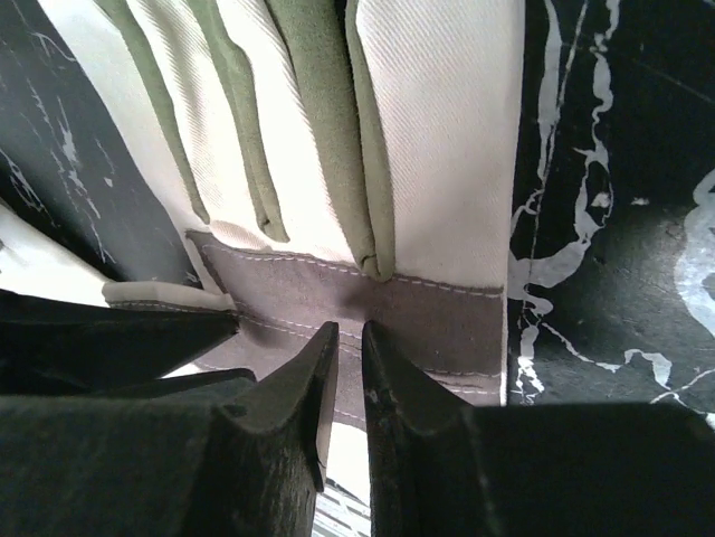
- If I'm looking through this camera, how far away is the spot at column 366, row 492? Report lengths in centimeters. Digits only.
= 24.0
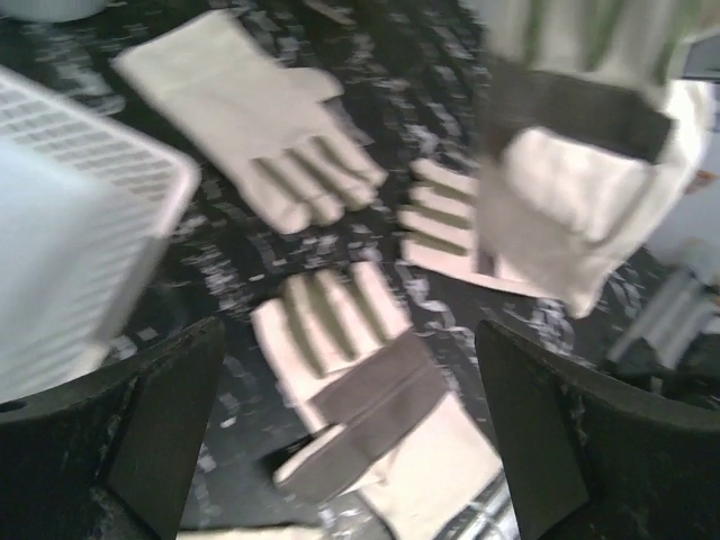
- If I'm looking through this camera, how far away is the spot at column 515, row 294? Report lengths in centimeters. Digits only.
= 51.8
